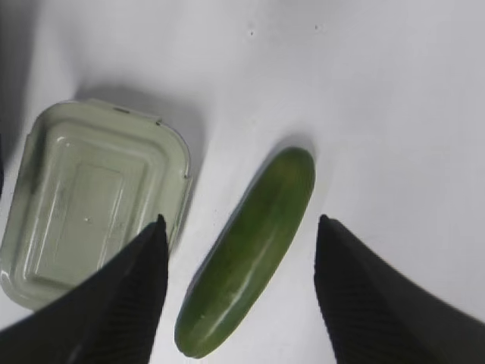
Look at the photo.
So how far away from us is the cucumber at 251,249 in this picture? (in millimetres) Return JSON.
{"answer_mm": 263}
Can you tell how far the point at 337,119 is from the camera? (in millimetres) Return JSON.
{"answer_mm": 291}
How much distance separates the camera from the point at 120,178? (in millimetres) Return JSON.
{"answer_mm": 238}
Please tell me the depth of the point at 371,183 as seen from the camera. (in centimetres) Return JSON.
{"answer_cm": 29.4}
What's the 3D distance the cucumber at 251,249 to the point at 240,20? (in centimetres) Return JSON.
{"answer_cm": 17.3}
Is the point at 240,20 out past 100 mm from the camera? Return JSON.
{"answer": true}
